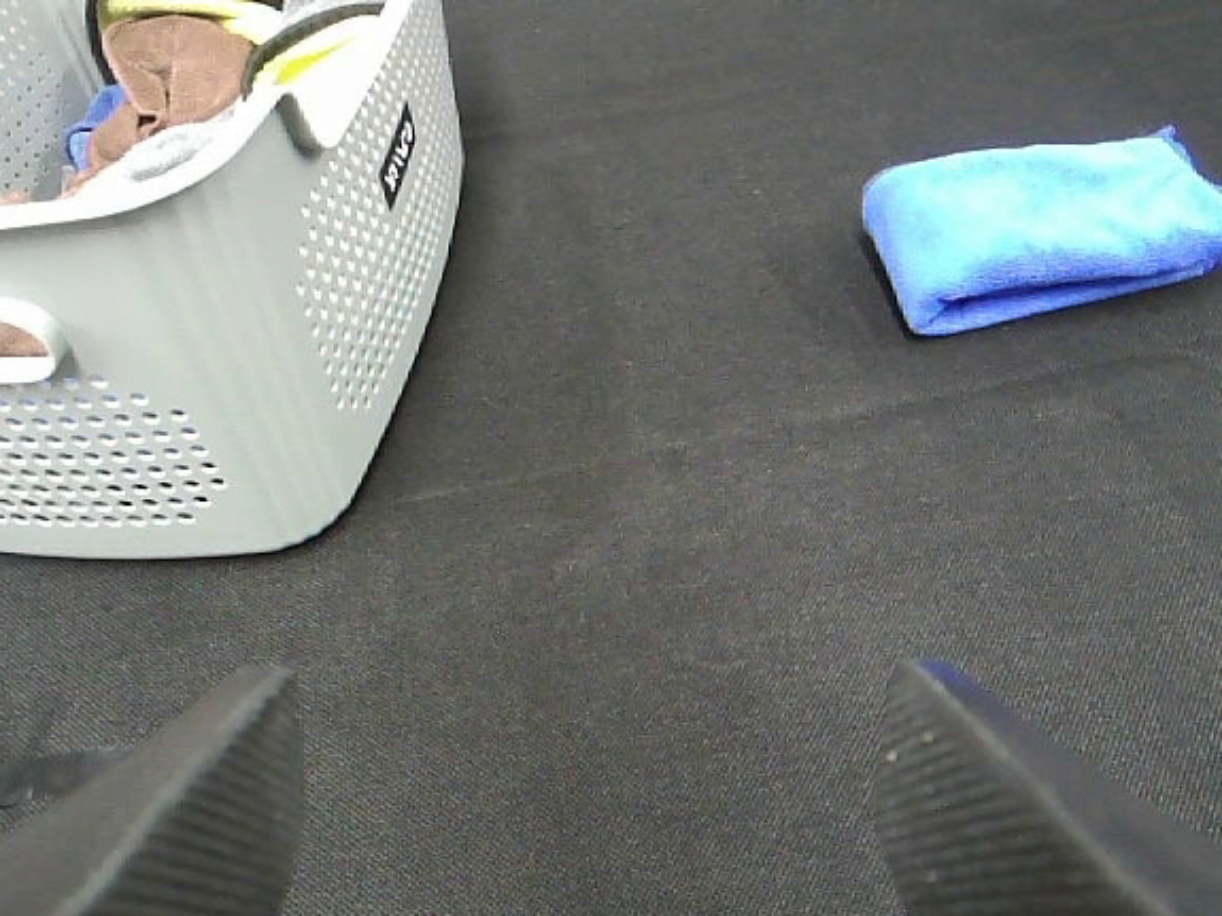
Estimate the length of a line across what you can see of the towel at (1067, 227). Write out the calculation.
True span ≈ 8.3 cm
Opposite edges: (1050, 145), (1083, 303)
Span in the image = sqrt((1083 - 1050)^2 + (303 - 145)^2) = 161 px
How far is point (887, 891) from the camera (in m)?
0.35
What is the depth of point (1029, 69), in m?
0.66
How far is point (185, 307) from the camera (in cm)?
34.9
